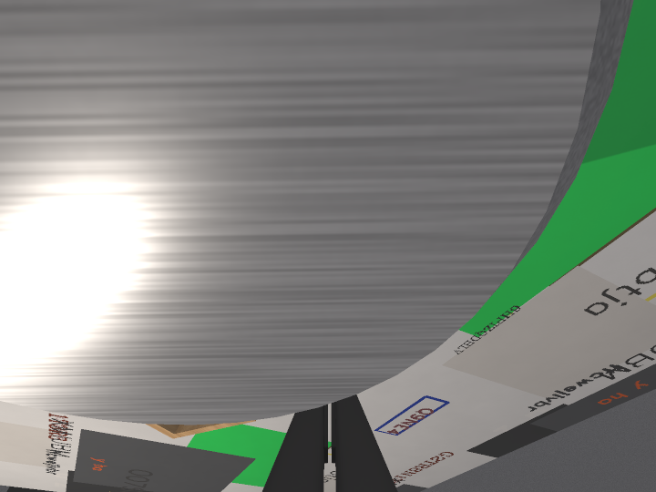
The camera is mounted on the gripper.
[request] Estimate how far from the lens the can at (273, 189) is. Tell me briefly.
[reply] Estimated at 1.9 cm.
[request] Estimate how far from the lens point (506, 352) is. Tell me briefly.
[reply] Estimated at 24.8 cm.
[request] Estimate how far from the lens point (565, 310) is. Tell me briefly.
[reply] Estimated at 21.8 cm.
[request] Estimate how far from the lens point (465, 365) is. Tell me briefly.
[reply] Estimated at 25.9 cm.
[request] Estimate how far from the lens point (184, 433) is. Tell me briefly.
[reply] Estimated at 28.5 cm.
